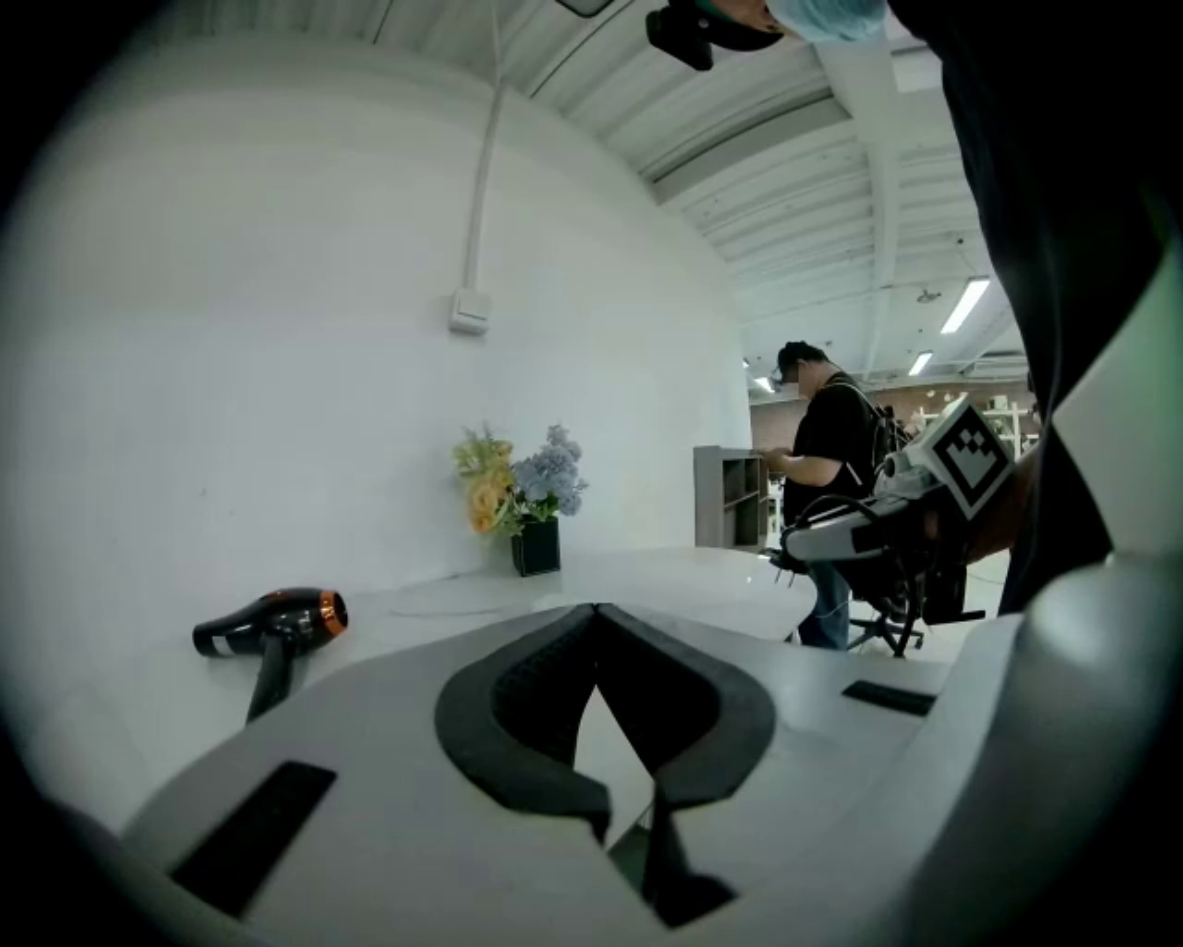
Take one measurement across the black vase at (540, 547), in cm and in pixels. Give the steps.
Physical span ~ 10.2 cm
Edge pixels: (512, 550), (559, 545)
Span in pixels = sqrt((559 - 512)**2 + (550 - 545)**2) = 47 px
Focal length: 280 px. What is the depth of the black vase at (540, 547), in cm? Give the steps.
Depth = focal length * physical span / span in pixels = 280 * 10.2 / 47 = 60.8 cm
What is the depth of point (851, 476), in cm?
82.8
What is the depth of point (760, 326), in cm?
267.0
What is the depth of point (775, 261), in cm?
174.4
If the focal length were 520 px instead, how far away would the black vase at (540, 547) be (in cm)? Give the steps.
Depth = focal length * physical span / span in pixels = 520 * 10.2 / 47 = 112.9 cm
